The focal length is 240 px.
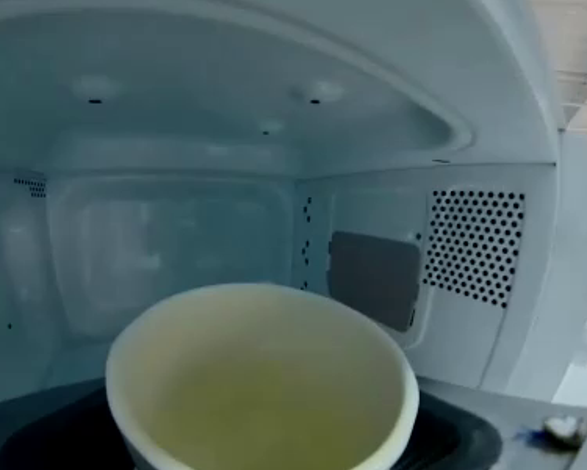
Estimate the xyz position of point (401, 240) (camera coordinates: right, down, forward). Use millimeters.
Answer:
(84, 3, 176)

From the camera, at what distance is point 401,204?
17.6cm

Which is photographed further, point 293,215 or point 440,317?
point 293,215

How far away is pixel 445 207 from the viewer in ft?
0.47

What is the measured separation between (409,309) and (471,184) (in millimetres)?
99

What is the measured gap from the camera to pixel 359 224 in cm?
21.7

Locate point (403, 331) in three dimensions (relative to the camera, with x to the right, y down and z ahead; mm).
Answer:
(87, 75, 168)

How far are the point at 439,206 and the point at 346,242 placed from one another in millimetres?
99

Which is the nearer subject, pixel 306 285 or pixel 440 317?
pixel 440 317

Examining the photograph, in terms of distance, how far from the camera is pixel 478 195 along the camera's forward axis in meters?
0.12

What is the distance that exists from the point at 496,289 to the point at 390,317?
0.09 meters

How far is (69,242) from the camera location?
0.18m

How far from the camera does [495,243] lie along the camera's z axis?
0.11 m

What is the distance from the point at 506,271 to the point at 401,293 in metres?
0.08

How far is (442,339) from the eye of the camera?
0.457 ft

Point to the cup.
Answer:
(260, 398)

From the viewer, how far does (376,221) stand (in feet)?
0.65
